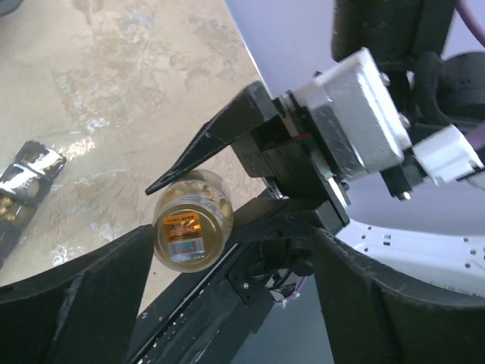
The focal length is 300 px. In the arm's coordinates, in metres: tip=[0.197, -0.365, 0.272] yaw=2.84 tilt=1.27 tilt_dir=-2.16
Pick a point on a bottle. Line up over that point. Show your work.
Bottle: at (192, 221)
Where the gripper would land: (217, 235)
Offset right in the image ≈ -0.012 m
Offset up in the image ≈ 0.006 m
Image right, in the arm's axes = (cos(yaw), sin(yaw)) = (cos(2.84), sin(2.84)) = (-0.955, 0.297)
Image up, in the arm's axes = (-sin(yaw), cos(yaw)) = (-0.297, -0.955)
Move = offset right * image right + offset up * image up = -0.012 * (-0.955, 0.297) + 0.006 * (-0.297, -0.955) = (0.010, -0.009) m
Target = tip + move = (0.197, -0.365) + (0.010, -0.009) = (0.207, -0.374) m
Length of the move = sqrt(0.010^2 + (-0.009)^2) = 0.013 m
Already lined up (within 0.02 m)? 0.013 < 0.02, so yes
